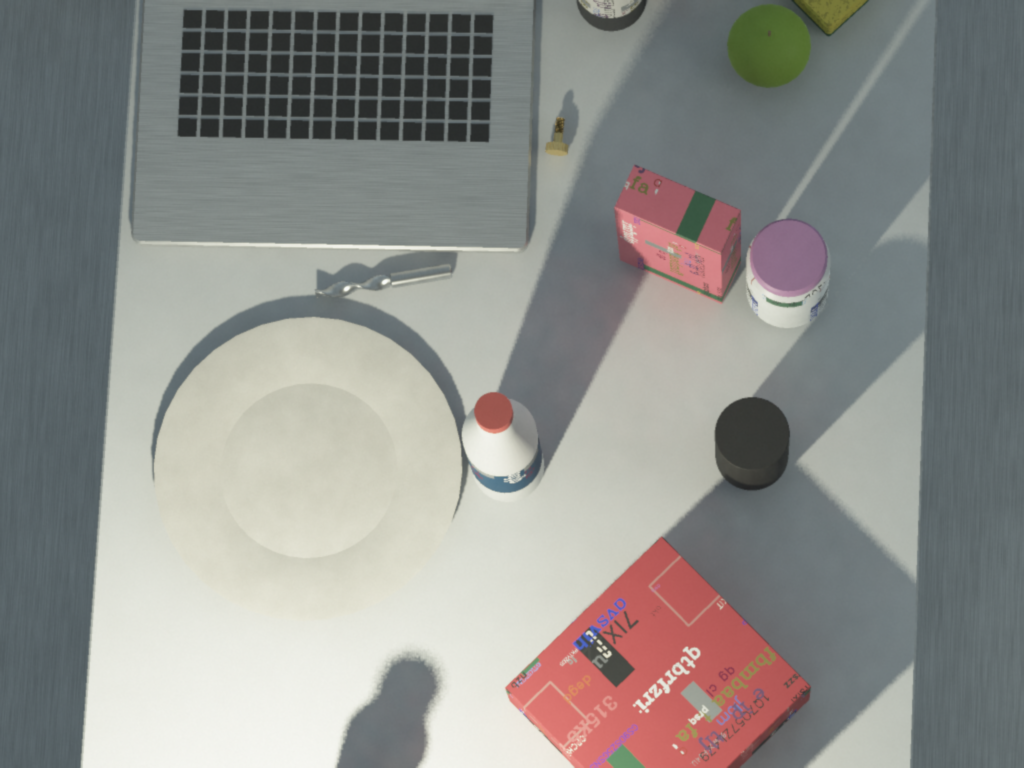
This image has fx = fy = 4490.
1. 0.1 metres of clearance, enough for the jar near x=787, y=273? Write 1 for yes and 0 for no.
1
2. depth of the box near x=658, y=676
Around 3.60 metres.
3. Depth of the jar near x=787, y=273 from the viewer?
Around 3.62 metres.
